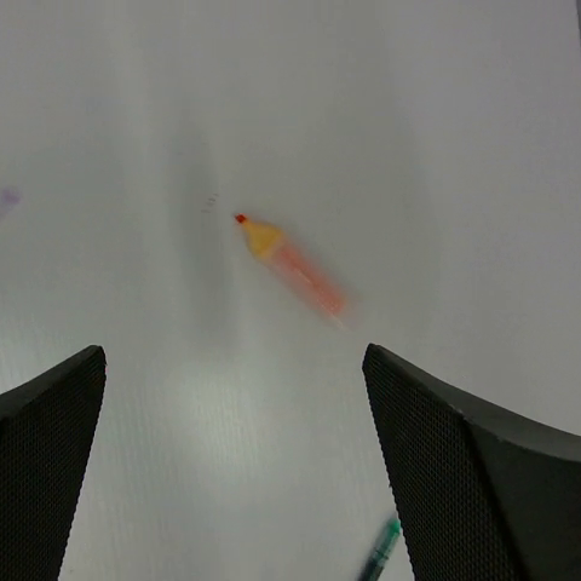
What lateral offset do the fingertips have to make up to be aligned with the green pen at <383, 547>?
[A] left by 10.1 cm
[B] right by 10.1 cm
B
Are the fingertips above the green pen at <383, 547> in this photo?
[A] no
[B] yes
B
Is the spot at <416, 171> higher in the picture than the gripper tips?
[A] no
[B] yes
B
